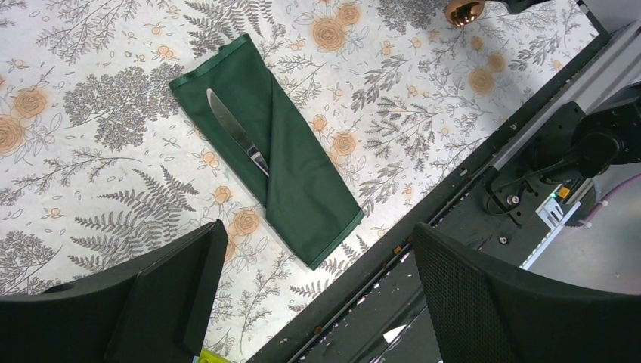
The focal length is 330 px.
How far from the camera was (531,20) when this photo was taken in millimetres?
478

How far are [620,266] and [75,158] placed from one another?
69.9 cm

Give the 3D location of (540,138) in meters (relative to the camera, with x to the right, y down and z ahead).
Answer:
(0.294, -0.063, 0.433)

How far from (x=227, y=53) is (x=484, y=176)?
1.154ft

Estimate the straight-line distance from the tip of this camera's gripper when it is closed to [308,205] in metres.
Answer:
0.20

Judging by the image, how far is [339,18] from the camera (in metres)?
0.41

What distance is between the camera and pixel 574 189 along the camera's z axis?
454 millimetres

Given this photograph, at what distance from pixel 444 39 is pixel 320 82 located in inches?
7.46

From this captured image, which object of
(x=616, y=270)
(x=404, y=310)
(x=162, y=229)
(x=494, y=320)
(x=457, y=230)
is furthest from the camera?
(x=616, y=270)

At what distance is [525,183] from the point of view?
1.398 feet

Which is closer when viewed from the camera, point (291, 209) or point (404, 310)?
point (291, 209)

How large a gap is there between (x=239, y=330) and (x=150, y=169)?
0.20 metres

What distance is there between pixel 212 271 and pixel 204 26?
1.119ft

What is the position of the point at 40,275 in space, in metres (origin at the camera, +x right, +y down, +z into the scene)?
(-0.273, 0.088, 0.311)

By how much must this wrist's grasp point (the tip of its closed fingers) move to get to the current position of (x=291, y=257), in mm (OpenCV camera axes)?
(-32, 62, 213)

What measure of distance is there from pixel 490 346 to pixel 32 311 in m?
0.10

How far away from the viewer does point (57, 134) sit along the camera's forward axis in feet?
1.08

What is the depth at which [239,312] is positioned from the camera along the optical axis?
0.34m

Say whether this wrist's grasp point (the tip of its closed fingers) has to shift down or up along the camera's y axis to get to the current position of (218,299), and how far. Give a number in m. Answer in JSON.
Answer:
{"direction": "down", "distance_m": 0.102}

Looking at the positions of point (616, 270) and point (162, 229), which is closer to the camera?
point (162, 229)

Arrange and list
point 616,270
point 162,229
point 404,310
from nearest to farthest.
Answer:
point 162,229 < point 404,310 < point 616,270

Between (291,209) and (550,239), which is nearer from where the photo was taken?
(291,209)

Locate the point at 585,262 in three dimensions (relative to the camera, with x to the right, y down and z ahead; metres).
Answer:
(0.361, 0.107, 0.441)

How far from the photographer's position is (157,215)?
0.34 meters

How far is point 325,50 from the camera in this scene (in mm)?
404

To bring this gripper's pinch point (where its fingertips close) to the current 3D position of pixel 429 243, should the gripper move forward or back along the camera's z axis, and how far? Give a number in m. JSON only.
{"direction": "back", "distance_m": 0.024}

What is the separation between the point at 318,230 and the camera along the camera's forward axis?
350 millimetres
